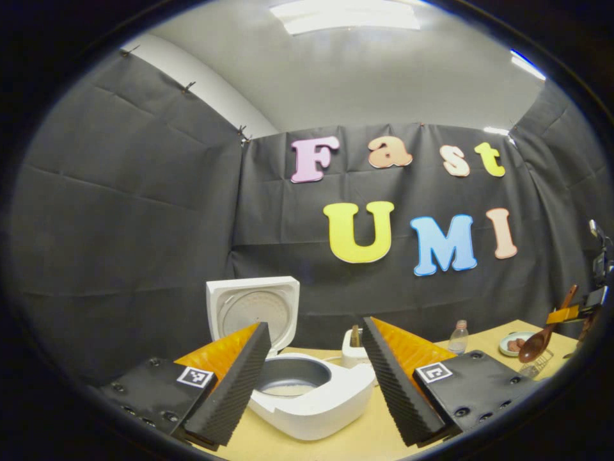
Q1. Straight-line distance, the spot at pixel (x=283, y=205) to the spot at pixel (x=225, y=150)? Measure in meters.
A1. 0.58 meters

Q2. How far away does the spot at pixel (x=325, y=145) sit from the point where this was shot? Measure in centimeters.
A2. 118 centimeters

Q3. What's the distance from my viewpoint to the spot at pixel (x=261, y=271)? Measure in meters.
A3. 1.06 meters

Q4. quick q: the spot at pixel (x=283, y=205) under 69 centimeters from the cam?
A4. Nope

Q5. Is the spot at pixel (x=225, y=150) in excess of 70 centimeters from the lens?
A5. Yep

